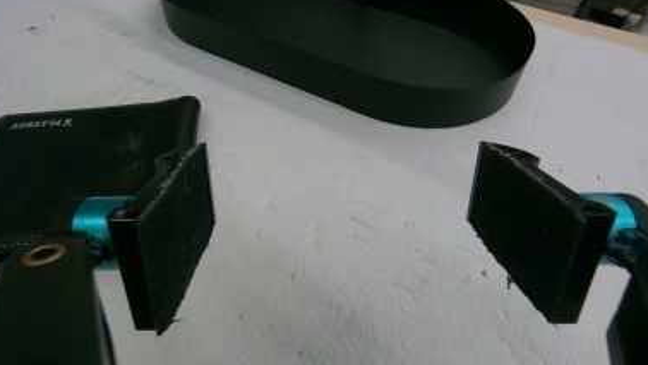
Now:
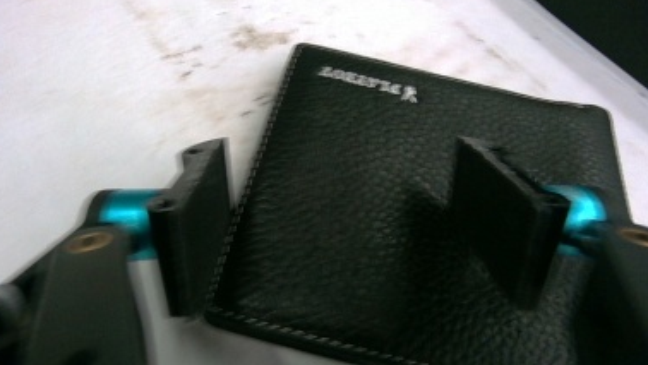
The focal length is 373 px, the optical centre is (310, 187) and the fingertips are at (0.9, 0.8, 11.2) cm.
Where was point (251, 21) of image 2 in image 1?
out of view
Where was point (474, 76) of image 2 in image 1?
[133, 99]
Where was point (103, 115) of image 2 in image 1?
out of view
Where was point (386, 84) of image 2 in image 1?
[53, 121]
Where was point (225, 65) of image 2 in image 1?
out of view
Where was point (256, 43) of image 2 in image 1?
out of view
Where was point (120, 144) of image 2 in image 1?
out of view
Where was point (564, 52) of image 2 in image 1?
[199, 66]
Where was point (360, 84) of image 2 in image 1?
[36, 126]
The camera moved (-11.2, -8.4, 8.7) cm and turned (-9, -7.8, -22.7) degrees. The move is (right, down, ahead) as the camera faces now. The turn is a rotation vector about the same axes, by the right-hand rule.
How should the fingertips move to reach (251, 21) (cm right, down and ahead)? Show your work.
Match in image 1: out of view, so can't triangulate
Depth ≈ 15.1 cm
Right of the camera = (x - centre x) · depth / focal length = (251 - 310) · 15.1 / 373 = -2.4 cm
Down from the camera = (y - centre y) · depth / focal length = (21 - 187) · 15.1 / 373 = -6.7 cm
From the fingertips = (right, down, depth) - fingertips = (-2.4, -6.7, 15.1) - (0.9, 0.8, 11.2) = (-3.3, -7.5, 3.9) cm
Is that point where the fingertips would close? no
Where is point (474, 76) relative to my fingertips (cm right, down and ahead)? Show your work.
Match in image 1: (133, 99)
Lens distortion: small
Corrected for the turn = (133, 99) rotated by (9, 7.8, 22.7) degrees = (241, -13)
Shift in x = 241 - 474 = -233 px
Pixels from centre = 241 - 310 = -69 px
Depth = (focal length · move right - pixels from centre · move ahead) / shift = (373 · (-11.2) - (-69) · 8.7) / (-233) = (-4177.6 - (-600.3)) / (-233) = -3577.3 / (-233) = 15.4 cm
Right of the camera = (x - centre x) · depth / focal length = (474 - 310) · 15.4 / 373 = 6.8 cm
Down from the camera = (y - centre y) · depth / focal length = (76 - 187) · 15.4 / 373 = -4.6 cm
From the fingertips = (right, down, depth) - fingertips = (6.8, -4.6, 15.4) - (0.9, 0.8, 11.2) = (5.9, -5.4, 4.2) cm
Is that point where the fingertips would close? no
